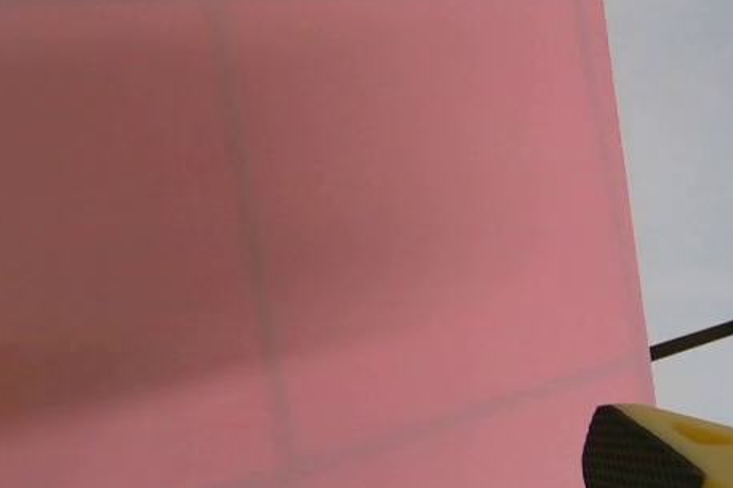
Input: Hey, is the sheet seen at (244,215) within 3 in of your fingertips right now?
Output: Yes.
